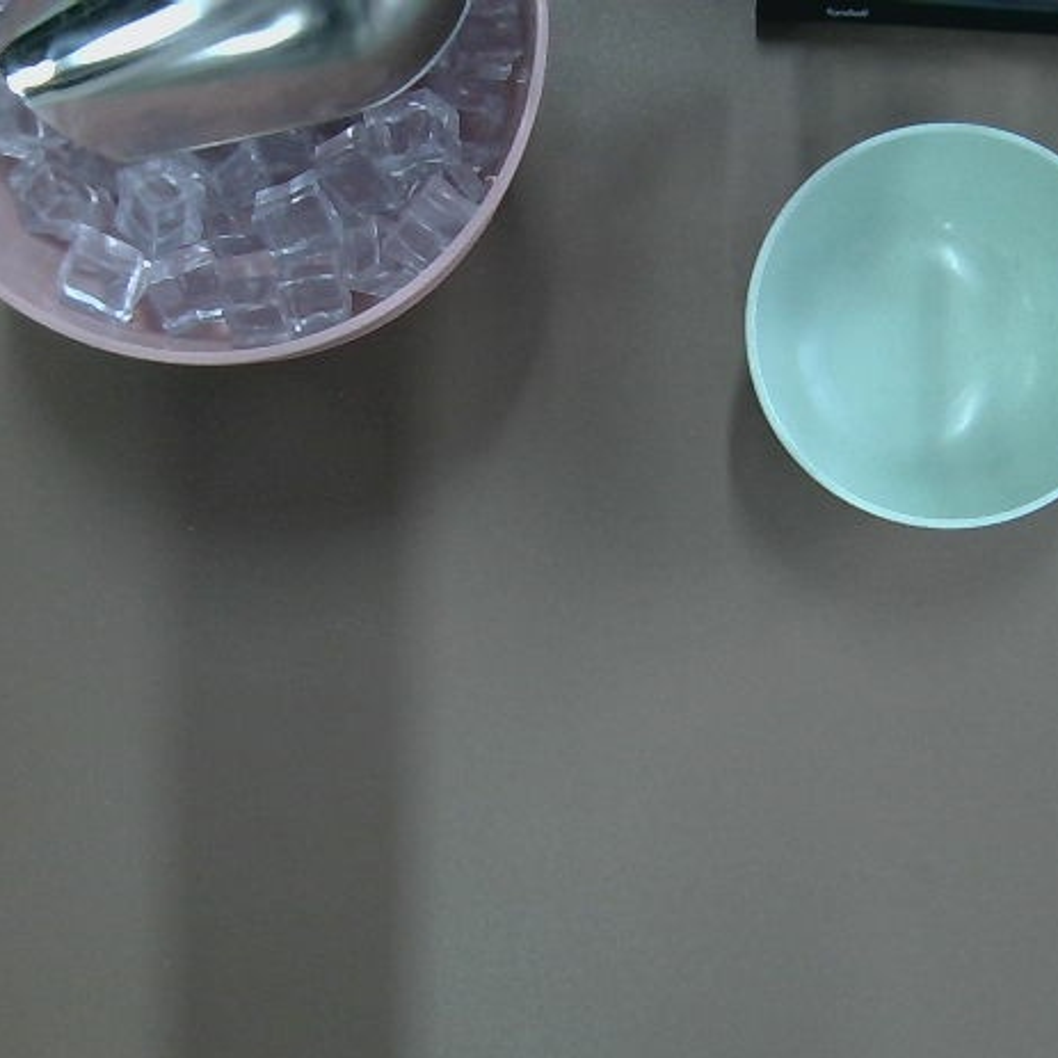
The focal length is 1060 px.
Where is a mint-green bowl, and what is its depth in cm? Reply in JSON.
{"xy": [949, 295], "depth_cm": 40.3}
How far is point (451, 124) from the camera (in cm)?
34.1
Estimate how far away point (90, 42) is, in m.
0.306
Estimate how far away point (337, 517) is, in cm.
40.4
